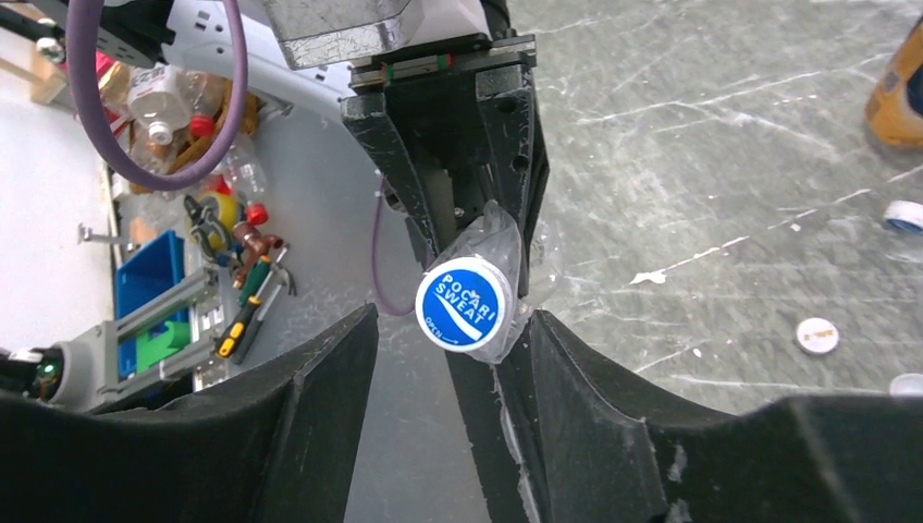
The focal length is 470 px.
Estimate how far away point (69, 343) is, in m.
0.83
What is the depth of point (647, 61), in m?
0.52
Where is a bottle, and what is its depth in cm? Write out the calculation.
Position in the image: (158, 104)
Opposite edges: (131, 110), (187, 100)
Size in pixels = √((187 - 131)² + (110 - 100)²) = 57 px
Actual size ≈ 8.7 cm
Depth = focal length × actual size / size in pixels = 470 × 8.7 / 57 = 71.7 cm
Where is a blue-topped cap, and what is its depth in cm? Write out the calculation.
Position in the image: (463, 293)
Opposite edges: (436, 342), (489, 262)
Size in pixels = √((489 - 436)² + (342 - 262)²) = 96 px
Actual size ≈ 3.0 cm
Depth = focal length × actual size / size in pixels = 470 × 3.0 / 96 = 14.7 cm
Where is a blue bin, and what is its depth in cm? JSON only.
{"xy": [148, 272], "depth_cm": 167.7}
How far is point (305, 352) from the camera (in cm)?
10.2
